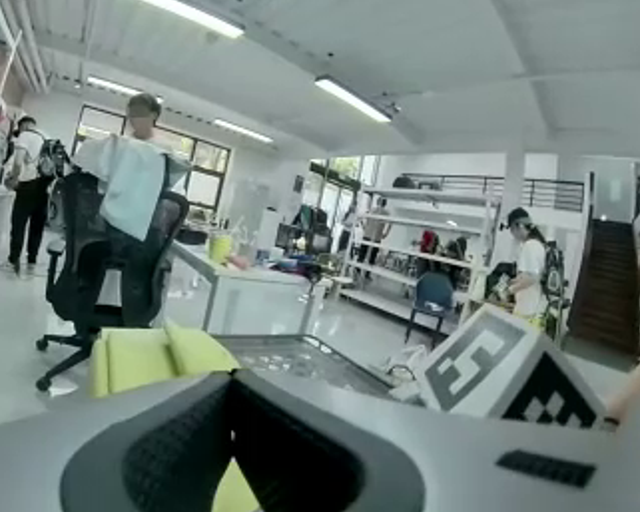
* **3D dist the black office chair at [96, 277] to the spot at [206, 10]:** 7.0 ft
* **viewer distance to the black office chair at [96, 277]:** 3.2 ft
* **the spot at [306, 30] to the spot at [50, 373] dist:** 10.8 ft
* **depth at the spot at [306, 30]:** 8.1 ft
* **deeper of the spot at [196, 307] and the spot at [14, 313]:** the spot at [196, 307]
